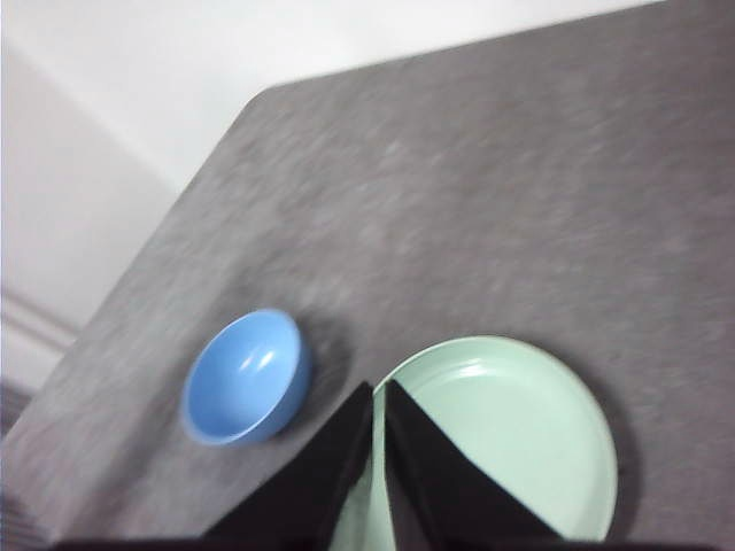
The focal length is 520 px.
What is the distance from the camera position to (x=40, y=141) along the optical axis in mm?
1350

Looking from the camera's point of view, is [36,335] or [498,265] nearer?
[498,265]

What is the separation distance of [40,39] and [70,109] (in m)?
0.208

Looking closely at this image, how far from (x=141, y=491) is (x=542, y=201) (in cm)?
50.8

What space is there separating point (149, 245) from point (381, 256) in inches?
19.40

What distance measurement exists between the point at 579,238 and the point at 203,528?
16.98 inches

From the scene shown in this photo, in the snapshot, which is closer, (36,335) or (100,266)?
(36,335)

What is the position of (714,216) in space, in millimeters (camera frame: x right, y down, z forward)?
(268, -46, 413)

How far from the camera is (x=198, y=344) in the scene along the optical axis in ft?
2.128

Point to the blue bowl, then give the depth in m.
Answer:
[246,377], 0.560 m

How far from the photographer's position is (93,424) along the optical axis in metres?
0.658

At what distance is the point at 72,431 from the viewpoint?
66.9cm

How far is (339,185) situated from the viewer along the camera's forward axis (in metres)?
0.706

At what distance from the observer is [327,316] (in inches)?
22.21

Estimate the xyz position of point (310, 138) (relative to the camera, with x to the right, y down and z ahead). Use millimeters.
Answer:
(-106, -217, 829)

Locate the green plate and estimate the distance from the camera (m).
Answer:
[504, 431], 0.392 m

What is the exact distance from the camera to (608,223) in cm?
45.8

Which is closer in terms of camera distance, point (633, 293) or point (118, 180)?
point (633, 293)

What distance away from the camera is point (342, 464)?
8.4cm
